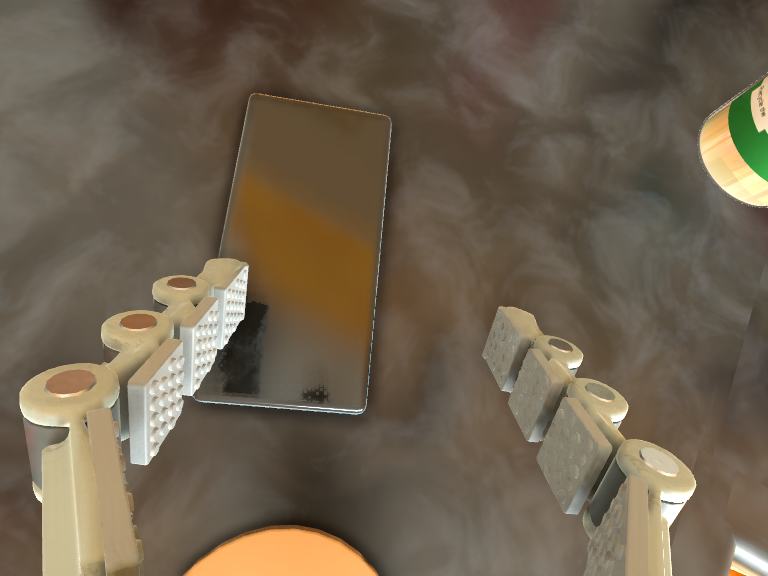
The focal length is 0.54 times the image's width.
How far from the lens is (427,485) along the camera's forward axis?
0.180 m

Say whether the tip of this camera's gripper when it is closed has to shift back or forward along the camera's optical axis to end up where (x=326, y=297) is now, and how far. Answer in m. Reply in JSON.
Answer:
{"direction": "forward", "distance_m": 0.035}

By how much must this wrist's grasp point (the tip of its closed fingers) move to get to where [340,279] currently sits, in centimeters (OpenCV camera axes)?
(-1.5, -1.7, 3.8)

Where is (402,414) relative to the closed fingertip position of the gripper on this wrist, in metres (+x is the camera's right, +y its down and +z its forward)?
(0.012, 0.043, 0.036)

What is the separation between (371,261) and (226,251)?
6.3cm

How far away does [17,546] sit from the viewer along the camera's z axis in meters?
0.154

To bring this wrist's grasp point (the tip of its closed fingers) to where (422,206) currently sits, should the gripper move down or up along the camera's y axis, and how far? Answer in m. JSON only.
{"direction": "up", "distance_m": 0.054}

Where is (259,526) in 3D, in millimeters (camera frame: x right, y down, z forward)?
(-49, 94, 167)

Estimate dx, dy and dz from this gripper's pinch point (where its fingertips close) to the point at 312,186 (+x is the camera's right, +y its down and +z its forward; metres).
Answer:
(-0.029, -0.060, 0.047)

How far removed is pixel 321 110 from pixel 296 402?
0.452 feet

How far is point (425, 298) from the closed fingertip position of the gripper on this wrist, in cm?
5.7

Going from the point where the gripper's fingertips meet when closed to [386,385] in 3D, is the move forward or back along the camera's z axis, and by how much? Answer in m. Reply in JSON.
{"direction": "forward", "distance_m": 0.038}

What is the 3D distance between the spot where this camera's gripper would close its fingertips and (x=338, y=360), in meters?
0.037

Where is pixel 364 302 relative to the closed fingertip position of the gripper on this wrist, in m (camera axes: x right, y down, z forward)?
(-0.005, -0.006, 0.037)

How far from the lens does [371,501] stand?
0.175m

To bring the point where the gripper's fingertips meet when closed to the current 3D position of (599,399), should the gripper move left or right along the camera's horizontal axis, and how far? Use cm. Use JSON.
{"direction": "right", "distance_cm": 6.0}

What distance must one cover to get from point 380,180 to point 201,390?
0.397 feet

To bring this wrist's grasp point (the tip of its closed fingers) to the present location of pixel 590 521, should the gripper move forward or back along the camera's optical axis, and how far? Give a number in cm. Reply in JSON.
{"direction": "back", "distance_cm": 5.0}

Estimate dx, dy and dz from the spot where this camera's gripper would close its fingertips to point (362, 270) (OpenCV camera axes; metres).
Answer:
(-0.006, -0.021, 0.041)

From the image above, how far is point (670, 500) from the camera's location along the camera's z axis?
0.086m
